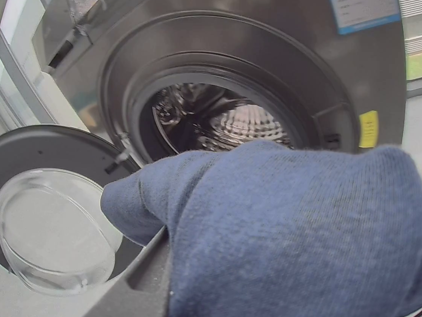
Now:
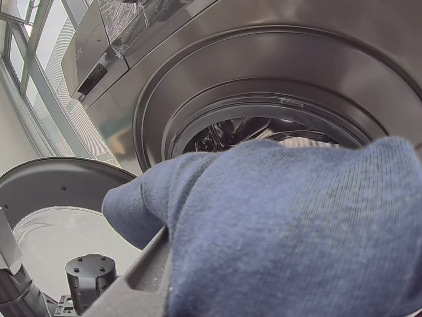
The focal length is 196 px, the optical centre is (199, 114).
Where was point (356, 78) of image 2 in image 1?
[268, 53]
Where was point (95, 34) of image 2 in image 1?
[62, 14]
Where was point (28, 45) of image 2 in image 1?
out of view
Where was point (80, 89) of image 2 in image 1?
[50, 63]
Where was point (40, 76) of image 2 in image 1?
[5, 50]
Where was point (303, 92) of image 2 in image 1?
[228, 63]
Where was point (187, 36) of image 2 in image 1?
[137, 18]
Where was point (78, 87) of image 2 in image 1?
[48, 61]
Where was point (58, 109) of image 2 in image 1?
[25, 82]
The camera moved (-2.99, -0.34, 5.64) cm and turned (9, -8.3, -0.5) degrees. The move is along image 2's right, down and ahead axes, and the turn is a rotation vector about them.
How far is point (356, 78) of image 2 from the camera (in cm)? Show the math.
Match in image 1: (268, 53)
Lens distortion: too large to triangulate
Depth ≈ 13.7 cm
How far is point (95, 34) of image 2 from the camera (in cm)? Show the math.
Match in image 1: (62, 14)
Lens distortion: too large to triangulate
Depth ≈ 25.1 cm
